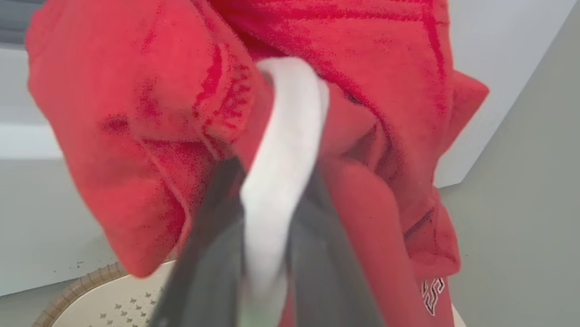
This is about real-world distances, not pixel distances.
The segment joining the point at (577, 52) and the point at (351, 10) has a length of 29.3 inches.
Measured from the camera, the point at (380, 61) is 5.0 inches away.
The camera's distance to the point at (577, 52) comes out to 27.7 inches.
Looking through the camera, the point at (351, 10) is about 4.8 inches away.
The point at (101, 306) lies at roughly 14.5 inches from the camera.
